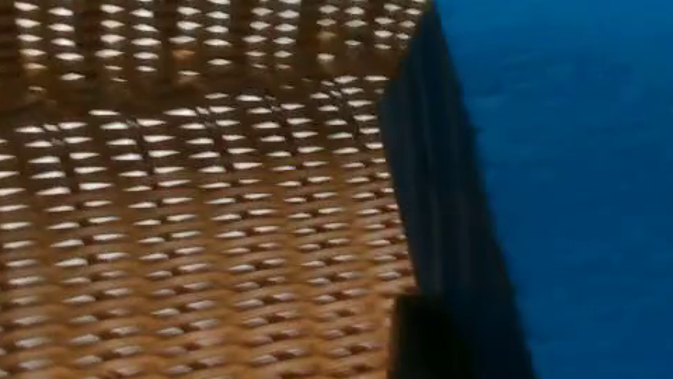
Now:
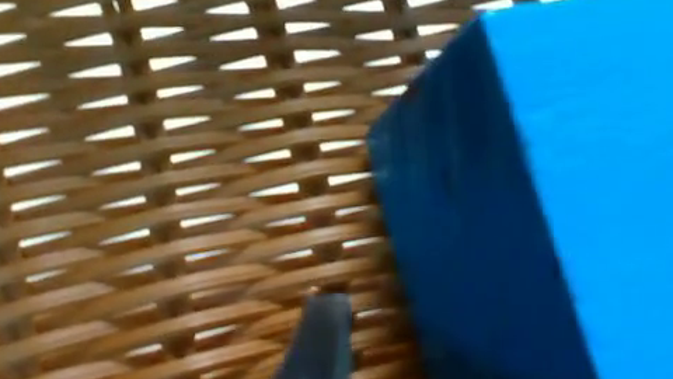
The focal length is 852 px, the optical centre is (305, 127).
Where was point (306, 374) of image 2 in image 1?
on the gripper
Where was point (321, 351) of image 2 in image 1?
on the gripper
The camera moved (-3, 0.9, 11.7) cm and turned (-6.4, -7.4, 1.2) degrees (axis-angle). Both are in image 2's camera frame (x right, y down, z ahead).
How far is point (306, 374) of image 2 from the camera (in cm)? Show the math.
Same point in image 1: it moves with the camera, so can't triangulate
Depth ≈ 9.3 cm
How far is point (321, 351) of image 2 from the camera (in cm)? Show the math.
Same point in image 1: it moves with the camera, so can't triangulate
Depth ≈ 9.8 cm
